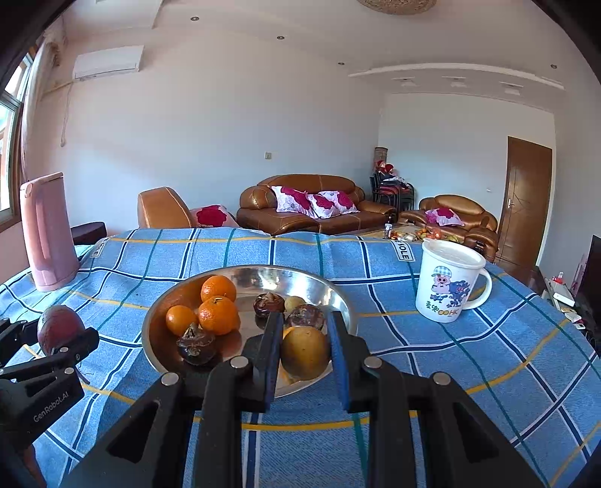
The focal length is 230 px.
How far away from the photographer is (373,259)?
379 millimetres

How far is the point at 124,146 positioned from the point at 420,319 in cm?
265.5

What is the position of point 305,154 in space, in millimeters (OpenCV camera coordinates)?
(43, -1506, 3094)

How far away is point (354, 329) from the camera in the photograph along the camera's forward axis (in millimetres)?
210

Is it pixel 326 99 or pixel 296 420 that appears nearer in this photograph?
pixel 296 420

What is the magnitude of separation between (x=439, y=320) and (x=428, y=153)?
4245 mm

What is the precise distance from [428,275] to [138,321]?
0.396 meters

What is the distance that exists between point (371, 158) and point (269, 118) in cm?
230.7

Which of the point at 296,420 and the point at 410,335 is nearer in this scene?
the point at 296,420

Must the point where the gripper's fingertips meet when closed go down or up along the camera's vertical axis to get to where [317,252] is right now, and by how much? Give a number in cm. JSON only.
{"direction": "up", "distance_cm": 4.7}

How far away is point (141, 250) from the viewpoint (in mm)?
369

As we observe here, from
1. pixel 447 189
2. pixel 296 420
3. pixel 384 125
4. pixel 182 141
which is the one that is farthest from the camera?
pixel 384 125

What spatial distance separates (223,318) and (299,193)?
245.6 centimetres

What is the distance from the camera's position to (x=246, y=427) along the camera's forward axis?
137mm

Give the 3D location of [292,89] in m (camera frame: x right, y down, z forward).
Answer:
(-0.148, -2.368, 2.594)

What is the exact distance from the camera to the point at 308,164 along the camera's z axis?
3178 millimetres

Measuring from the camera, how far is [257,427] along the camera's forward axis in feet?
0.457

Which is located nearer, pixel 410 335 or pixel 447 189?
pixel 410 335

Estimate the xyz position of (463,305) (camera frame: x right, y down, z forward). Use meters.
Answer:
(0.227, 0.066, 0.264)

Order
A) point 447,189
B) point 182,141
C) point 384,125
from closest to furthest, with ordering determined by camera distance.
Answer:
point 182,141, point 447,189, point 384,125

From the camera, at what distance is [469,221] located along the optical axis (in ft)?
8.892

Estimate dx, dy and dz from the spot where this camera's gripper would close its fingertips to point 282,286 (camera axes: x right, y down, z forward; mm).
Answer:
(-31, 4, 205)

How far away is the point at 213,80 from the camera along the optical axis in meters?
1.928

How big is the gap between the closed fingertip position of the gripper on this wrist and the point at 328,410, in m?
0.095

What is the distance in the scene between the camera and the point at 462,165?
301.1 centimetres

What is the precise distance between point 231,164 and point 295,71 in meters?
1.744

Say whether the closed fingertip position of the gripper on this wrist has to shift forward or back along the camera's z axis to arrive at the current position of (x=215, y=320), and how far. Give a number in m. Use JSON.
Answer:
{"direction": "forward", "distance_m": 0.101}
